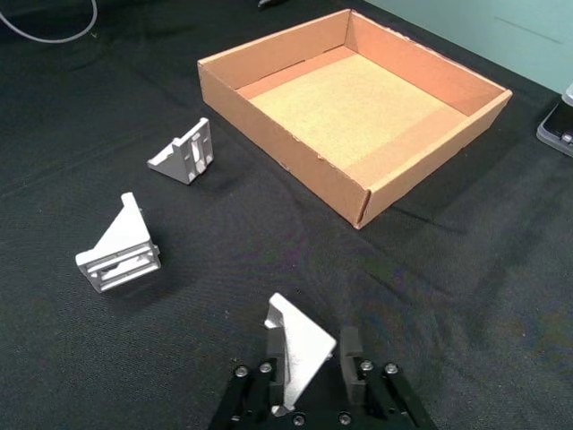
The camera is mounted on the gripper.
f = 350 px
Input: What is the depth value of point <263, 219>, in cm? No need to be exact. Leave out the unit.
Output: 26
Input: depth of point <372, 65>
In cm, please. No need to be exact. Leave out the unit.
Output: 40
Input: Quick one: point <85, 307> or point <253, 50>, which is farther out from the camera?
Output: point <253, 50>
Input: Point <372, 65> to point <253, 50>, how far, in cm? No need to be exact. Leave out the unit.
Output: 14
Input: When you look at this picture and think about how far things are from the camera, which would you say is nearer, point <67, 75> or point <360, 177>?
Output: point <360, 177>
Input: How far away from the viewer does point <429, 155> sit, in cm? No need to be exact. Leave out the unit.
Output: 26
